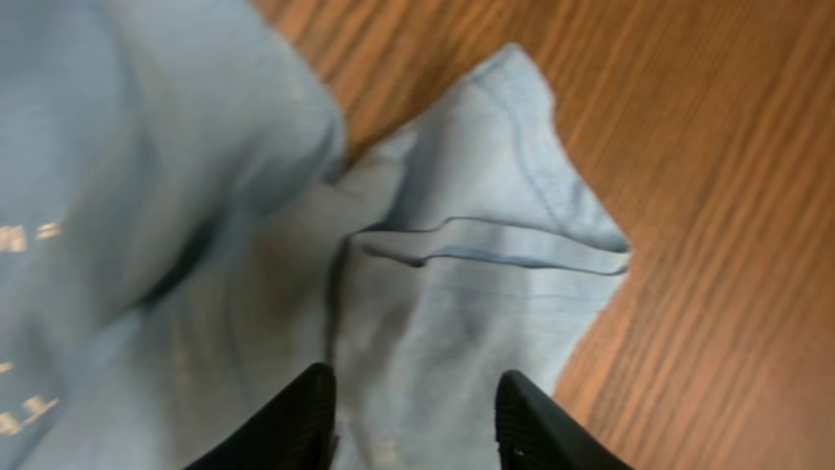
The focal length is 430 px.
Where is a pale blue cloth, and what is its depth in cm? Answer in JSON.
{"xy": [239, 265], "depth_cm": 11.5}
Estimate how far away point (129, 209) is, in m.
0.11
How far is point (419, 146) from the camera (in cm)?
11.9
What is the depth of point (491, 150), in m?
0.12
